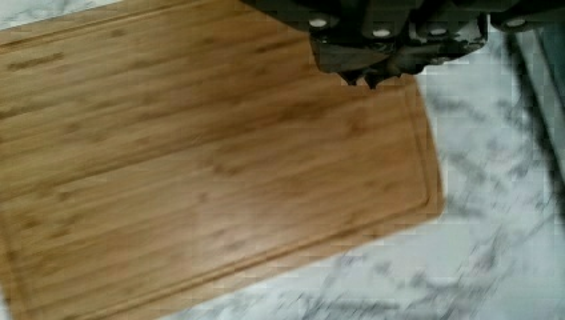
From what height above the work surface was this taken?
The camera is at 16.0in.

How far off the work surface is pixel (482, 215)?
It's 0.0in up.

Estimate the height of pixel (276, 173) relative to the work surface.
It's 0.6in up.

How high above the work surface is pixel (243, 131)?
It's 0.6in up.

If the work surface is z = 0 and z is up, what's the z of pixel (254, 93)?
Its height is 0.6in.

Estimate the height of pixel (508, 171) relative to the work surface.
It's 0.0in up.

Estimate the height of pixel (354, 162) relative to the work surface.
It's 0.6in up.

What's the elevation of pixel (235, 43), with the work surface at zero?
Its height is 0.6in.

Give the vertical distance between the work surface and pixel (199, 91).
It's 0.6in up.

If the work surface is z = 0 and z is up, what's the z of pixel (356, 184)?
Its height is 0.6in.

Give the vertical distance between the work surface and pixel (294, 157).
Its height is 0.6in.

